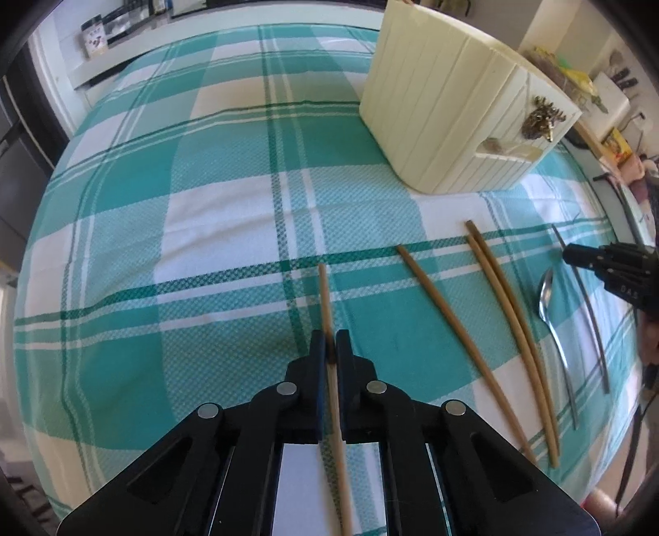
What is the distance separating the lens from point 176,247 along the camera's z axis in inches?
5.41

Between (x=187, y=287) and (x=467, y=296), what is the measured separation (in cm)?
17.6

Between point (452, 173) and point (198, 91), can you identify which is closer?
point (452, 173)

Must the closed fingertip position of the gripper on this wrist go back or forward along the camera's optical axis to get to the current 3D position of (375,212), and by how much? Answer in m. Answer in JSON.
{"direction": "forward", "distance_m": 0.032}

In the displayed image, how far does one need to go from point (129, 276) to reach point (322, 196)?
0.454ft

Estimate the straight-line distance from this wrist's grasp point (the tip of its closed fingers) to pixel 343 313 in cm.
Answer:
1.7

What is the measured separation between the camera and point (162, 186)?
15.3 cm

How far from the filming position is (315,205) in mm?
160

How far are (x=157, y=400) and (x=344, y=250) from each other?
0.142 m

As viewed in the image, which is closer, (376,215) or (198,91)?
(376,215)

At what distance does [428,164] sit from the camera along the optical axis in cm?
15.3

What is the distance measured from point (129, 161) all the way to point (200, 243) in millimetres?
129

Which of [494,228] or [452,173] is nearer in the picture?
[452,173]

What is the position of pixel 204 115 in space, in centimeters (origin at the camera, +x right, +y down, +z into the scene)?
(-11.7, -15.0, 18.8)

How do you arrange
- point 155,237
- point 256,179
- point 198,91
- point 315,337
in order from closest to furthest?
point 315,337
point 155,237
point 256,179
point 198,91

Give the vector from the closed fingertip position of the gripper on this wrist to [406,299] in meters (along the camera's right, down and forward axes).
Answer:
(0.047, -0.019, 0.015)

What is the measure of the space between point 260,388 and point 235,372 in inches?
0.60

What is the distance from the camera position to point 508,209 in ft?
0.625

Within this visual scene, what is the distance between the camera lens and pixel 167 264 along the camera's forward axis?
133mm

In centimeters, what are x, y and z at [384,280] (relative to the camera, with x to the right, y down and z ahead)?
(3.4, 0.5, 14.8)

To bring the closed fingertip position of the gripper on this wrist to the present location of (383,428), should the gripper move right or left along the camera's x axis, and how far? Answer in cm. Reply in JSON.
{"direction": "right", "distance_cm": 1.7}

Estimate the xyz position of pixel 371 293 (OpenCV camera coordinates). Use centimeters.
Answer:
(2.5, 1.2, 14.4)

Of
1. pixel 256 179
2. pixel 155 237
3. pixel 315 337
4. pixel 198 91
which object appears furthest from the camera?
pixel 198 91

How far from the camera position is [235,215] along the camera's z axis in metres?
0.151

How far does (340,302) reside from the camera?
14.0 cm

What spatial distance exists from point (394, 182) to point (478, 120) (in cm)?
8.2

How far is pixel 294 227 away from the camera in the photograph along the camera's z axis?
0.500 ft
